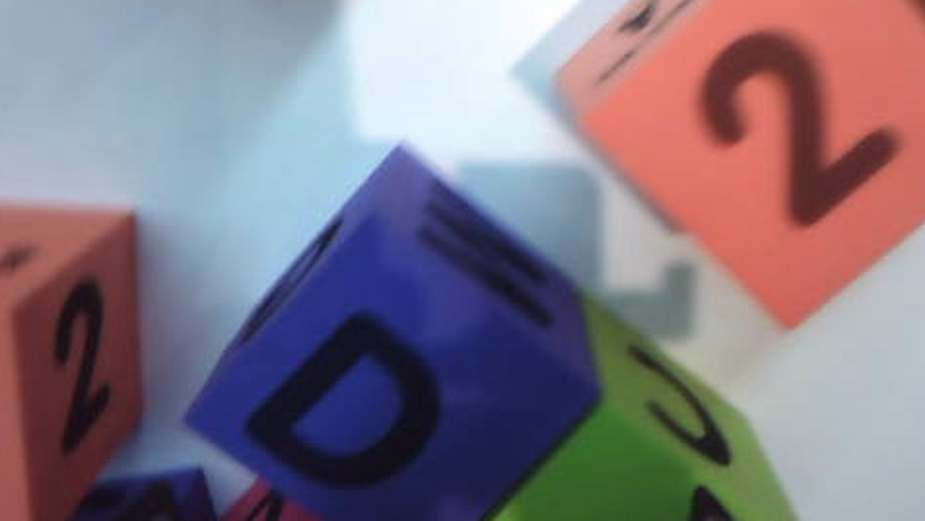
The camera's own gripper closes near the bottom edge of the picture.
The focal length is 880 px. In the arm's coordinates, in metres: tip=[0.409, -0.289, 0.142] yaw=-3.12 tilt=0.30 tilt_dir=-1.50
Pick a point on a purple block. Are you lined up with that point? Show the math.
Purple block: pixel (411, 368)
Going straight down, the gripper lands at: (464, 334)
Offset right in the image ≈ -0.009 m
Offset up in the image ≈ -0.006 m
Image right, in the arm's axes = (cos(yaw), sin(yaw)) = (cos(-3.12), sin(-3.12)) = (-1.000, -0.022)
Image up, in the arm's axes = (-sin(yaw), cos(yaw)) = (0.022, -1.000)
Move = offset right × image right + offset up × image up = -0.009 × (-1.000, -0.022) + (-0.006) × (0.022, -1.000) = (0.009, 0.006) m
Target = tip + move = (0.409, -0.289) + (0.009, 0.006) = (0.418, -0.283) m
Distance to move = √(0.009² + 0.006²) = 0.011 m
Lined up (within 0.02 m)? 0.011 < 0.02, so yes
